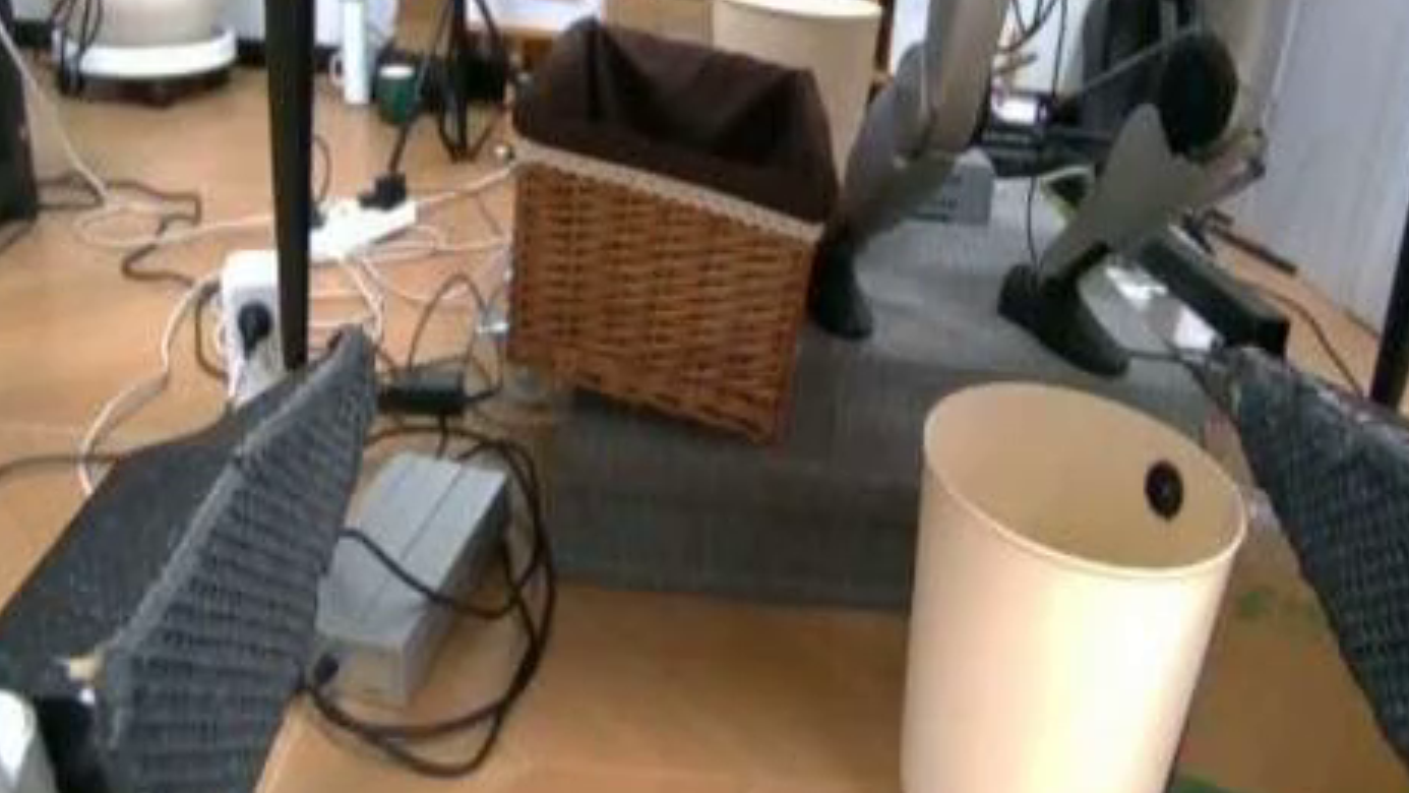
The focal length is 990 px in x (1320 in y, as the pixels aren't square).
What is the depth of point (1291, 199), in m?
2.00
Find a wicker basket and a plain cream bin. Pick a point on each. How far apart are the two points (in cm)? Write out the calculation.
Wicker basket: pixel (660, 288), depth ≈ 99.6 cm
Plain cream bin: pixel (1065, 599), depth ≈ 63.8 cm
Difference across the image ≈ 32.3 cm
Depth difference = 99.6 - 63.8 = 35.8 cm
Total distance = √(difference across the image² + depth difference²) = √(32.3² + 35.8²) = 48.2 cm
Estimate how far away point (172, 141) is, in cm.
210.7
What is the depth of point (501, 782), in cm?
81.2
